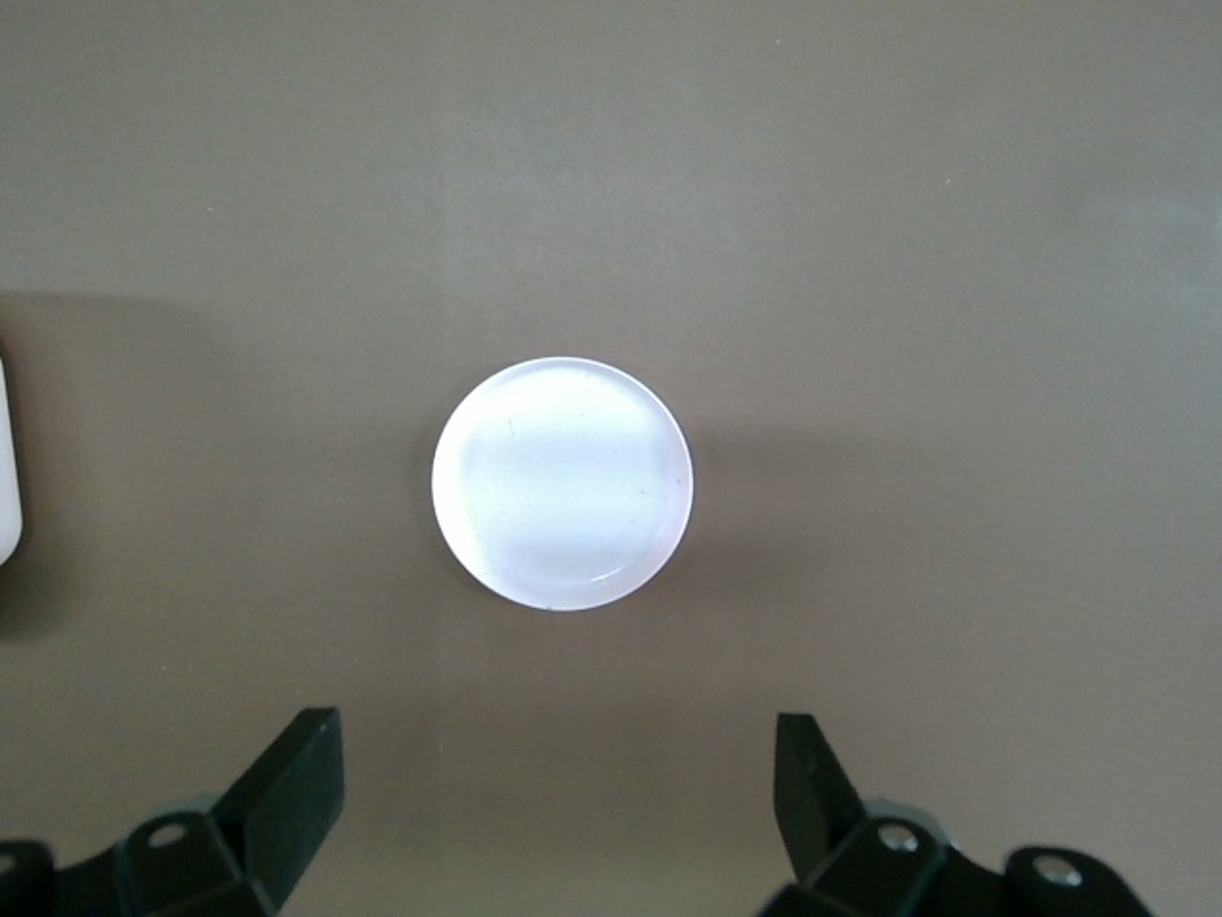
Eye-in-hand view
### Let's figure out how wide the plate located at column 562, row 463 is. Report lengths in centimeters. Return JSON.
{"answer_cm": 18.6}

